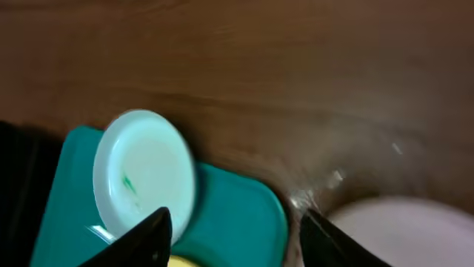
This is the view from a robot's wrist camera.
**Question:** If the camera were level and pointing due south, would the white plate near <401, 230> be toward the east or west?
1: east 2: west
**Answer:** 2

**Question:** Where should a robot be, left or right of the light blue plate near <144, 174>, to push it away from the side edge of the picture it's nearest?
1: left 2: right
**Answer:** 1

